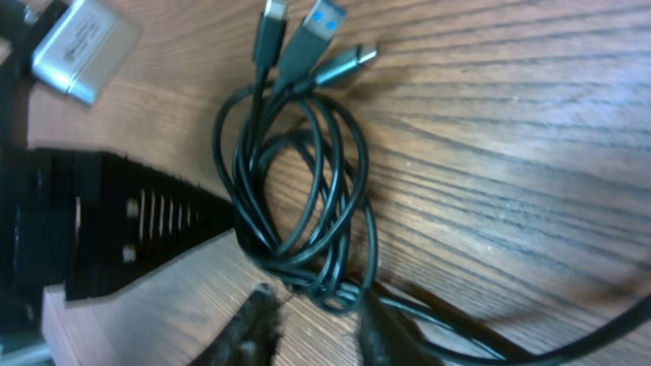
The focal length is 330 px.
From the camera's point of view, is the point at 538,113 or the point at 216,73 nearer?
the point at 538,113

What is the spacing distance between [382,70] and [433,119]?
0.04m

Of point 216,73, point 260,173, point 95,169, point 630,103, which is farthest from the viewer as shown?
point 216,73

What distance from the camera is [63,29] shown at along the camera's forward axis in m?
0.12

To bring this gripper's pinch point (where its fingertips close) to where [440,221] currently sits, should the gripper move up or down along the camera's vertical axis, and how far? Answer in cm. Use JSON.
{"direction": "up", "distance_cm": 1.8}

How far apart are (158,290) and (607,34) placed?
33.4 cm

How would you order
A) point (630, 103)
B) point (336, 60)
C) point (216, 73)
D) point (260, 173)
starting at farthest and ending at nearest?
point (216, 73) → point (260, 173) → point (336, 60) → point (630, 103)

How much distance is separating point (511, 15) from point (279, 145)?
0.12 m

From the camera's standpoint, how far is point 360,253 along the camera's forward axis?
0.16m

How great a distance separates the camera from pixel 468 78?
13.2 cm

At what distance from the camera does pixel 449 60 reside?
13.7 centimetres

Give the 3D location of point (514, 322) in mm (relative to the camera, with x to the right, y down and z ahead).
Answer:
(69, 51, 118)

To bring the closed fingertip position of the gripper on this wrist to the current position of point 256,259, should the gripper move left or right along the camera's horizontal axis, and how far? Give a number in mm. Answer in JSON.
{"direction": "left", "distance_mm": 35}

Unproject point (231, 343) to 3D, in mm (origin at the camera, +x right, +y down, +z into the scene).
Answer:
(-17, 30, 61)

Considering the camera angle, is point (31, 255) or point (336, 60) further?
point (336, 60)

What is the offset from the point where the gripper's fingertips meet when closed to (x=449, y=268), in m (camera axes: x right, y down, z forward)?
(0.051, 0.001, 0.039)

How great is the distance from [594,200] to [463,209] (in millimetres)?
41

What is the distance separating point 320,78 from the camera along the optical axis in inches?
6.29

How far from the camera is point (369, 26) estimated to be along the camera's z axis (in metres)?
0.16

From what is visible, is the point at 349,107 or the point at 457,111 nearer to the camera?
the point at 457,111

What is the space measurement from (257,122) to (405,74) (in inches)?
3.18

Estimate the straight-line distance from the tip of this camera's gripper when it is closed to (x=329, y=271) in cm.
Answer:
5.6

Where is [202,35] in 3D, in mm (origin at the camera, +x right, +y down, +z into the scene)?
(-96, -117, 262)

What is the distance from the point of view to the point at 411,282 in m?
0.14

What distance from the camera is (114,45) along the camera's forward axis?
0.13 meters

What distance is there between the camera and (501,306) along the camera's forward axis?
0.12 m

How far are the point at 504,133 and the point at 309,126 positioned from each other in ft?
0.32
